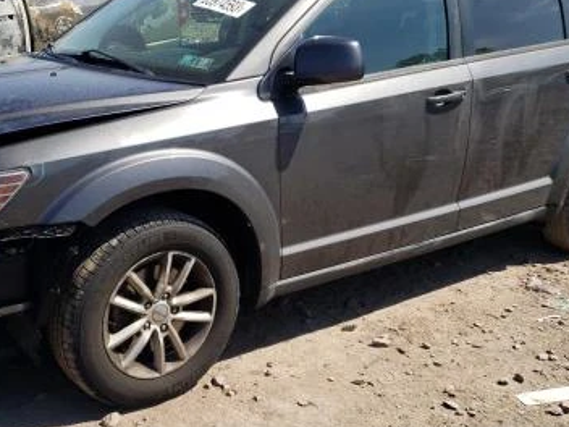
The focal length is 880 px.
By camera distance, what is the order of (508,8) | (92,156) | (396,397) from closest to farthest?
1. (92,156)
2. (396,397)
3. (508,8)

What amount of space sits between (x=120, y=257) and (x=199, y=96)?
737 millimetres

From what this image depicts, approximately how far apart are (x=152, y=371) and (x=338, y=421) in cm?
76

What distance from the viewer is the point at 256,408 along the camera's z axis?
11.9ft

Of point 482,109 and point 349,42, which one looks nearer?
point 349,42

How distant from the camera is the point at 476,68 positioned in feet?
14.5

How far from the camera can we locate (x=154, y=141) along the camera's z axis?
3.33 metres

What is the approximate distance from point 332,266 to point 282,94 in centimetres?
84

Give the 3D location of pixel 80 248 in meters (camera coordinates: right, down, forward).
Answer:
(-0.75, 0.13, 3.19)

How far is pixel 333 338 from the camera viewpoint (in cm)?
430

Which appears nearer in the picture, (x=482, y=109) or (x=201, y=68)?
(x=201, y=68)

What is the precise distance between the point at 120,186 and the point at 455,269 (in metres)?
2.66

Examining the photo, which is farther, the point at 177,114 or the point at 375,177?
the point at 375,177

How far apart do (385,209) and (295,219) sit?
0.54 metres

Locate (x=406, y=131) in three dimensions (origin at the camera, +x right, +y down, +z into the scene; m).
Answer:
(0.56, -0.38, 4.11)

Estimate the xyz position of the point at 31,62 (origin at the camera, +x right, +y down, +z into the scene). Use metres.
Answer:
(-1.20, -0.72, 4.11)

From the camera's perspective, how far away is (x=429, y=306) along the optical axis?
4.74 metres

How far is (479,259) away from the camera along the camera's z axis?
5.46m

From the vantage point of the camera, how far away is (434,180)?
4305mm

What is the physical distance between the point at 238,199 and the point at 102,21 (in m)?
1.52

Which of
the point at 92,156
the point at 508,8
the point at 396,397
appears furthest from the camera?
the point at 508,8

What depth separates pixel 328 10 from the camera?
3884 millimetres

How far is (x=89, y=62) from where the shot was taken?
4.03 m
